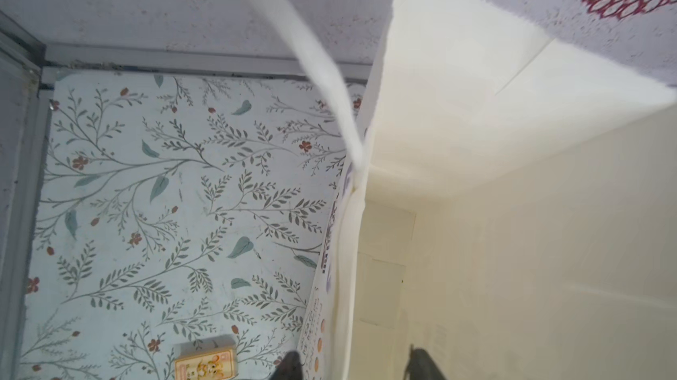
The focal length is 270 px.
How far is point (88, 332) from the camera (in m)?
0.302
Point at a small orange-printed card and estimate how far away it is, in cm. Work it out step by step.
Location: (209, 367)
Edge pixels: (175, 374), (235, 361)
Span in pixels = √((235 − 175)² + (374 − 361)²) = 61 px
Actual span ≈ 6.4 cm
Depth = focal length × actual span / span in pixels = 270 × 6.4 / 61 = 28.3 cm
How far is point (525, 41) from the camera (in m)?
0.093
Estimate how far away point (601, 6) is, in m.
0.331
